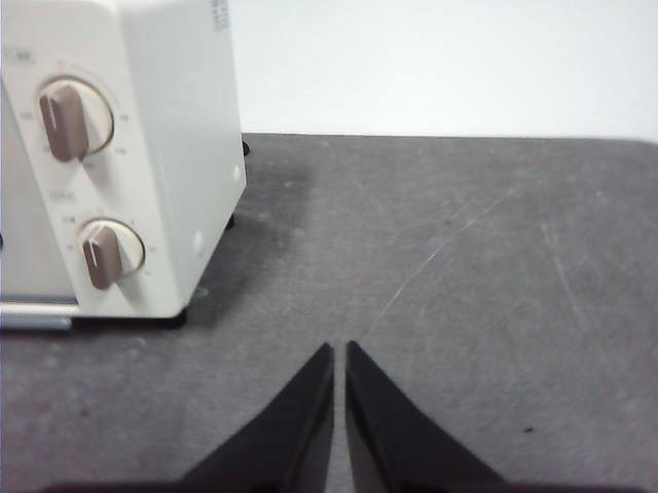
From where the camera stands, is the surface at [537, 130] or the surface at [9, 27] closer? Format: JSON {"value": "surface at [9, 27]"}
Guess how far the surface at [503, 415] is from the lens. Measure in inches. Format: JSON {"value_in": 10.4}
how far is it the surface at [442, 392] to the surface at [537, 130]
Measure in inches. Format: JSON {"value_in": 21.9}
Compare the surface at [442, 392] with the surface at [224, 300]: which one is closer to the camera? Format: JSON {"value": "surface at [442, 392]"}
What is the depth value of the surface at [158, 222] (inches)? Format: JSON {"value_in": 10.1}
Along the viewing direction, how far away is the surface at [17, 104] (inches)? Format: JSON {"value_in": 8.8}
Find the real distance, not the image one, between the surface at [158, 222] and the surface at [17, 104]. Measure in inches. Format: JSON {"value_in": 3.4}
